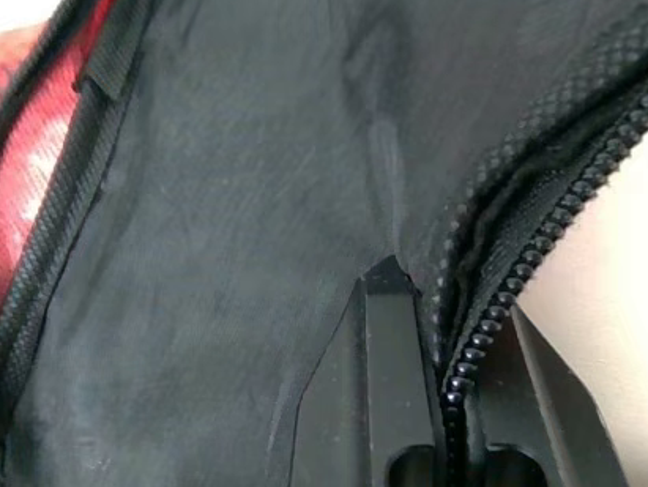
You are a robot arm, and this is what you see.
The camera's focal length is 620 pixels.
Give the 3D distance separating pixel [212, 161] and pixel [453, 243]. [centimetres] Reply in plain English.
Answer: approx 6.9 centimetres
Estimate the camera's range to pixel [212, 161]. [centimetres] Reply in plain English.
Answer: I'd estimate 12.6 centimetres.
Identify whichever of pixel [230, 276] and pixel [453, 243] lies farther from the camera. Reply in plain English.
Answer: Pixel [230, 276] is more distant.
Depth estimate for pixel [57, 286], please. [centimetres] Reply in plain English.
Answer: The camera is 13.5 centimetres from pixel [57, 286].
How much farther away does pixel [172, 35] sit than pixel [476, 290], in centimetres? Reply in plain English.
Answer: It's 6.9 centimetres deeper.
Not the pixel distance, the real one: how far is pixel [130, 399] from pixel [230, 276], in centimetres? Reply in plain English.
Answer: I get 3.1 centimetres.
